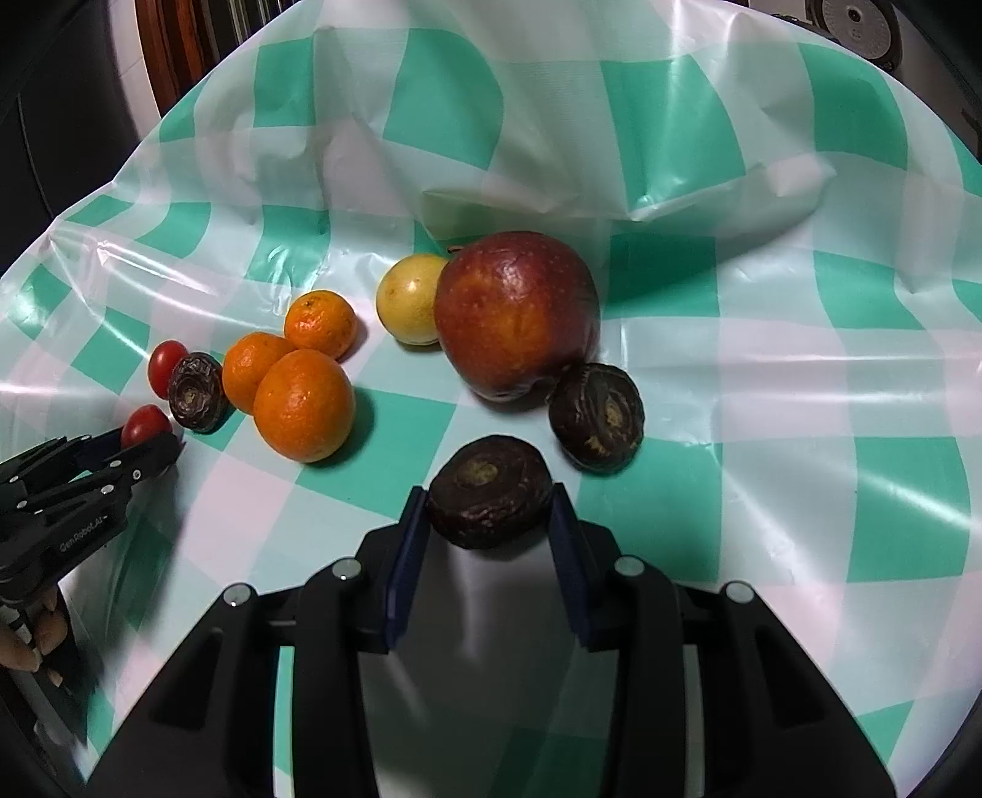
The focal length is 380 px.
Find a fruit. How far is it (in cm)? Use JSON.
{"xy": [516, 311], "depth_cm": 11.6}
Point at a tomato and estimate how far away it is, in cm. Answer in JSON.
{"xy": [169, 350], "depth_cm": 15.5}
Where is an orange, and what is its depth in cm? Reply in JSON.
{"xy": [253, 353], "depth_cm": 14.6}
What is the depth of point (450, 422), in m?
0.155
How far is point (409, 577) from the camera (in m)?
0.084
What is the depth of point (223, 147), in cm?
15.2
